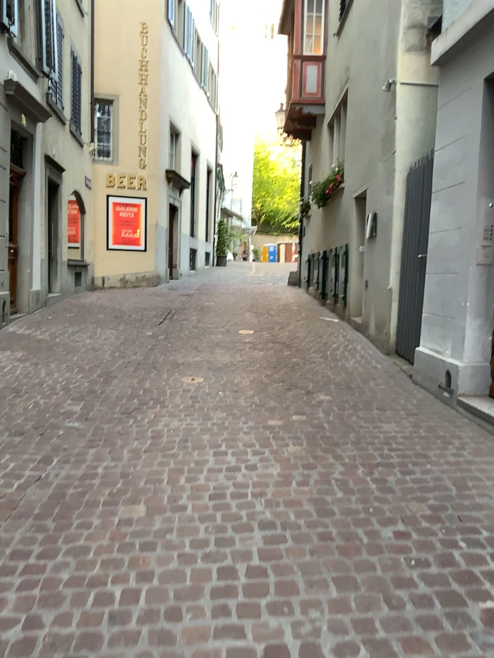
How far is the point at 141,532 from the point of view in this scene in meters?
2.40

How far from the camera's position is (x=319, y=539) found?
2.32 m

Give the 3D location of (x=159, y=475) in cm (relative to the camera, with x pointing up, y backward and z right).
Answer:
(-84, -298, -47)

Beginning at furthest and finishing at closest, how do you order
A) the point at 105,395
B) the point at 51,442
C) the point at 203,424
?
the point at 105,395 → the point at 203,424 → the point at 51,442

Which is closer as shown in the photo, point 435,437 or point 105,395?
point 435,437

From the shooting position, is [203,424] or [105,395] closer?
[203,424]

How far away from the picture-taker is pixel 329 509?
259 centimetres

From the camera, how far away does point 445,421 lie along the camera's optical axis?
3852mm

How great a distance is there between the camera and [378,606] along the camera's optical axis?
1.90 metres

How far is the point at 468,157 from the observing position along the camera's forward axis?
4211mm

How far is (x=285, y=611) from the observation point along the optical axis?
1878mm

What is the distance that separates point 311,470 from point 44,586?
4.91 ft

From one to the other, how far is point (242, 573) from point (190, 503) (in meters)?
0.62

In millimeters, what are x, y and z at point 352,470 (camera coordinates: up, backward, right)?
(-825, -3023, 590)

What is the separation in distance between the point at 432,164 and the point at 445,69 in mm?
754

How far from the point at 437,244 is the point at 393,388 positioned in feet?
4.24

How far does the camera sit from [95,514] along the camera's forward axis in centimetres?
257

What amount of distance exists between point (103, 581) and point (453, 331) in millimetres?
3275

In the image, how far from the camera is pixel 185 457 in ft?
10.6

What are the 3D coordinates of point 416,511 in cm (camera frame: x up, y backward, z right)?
(-89, -256, 80)

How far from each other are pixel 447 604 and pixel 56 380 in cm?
377

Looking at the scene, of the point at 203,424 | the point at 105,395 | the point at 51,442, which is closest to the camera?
the point at 51,442
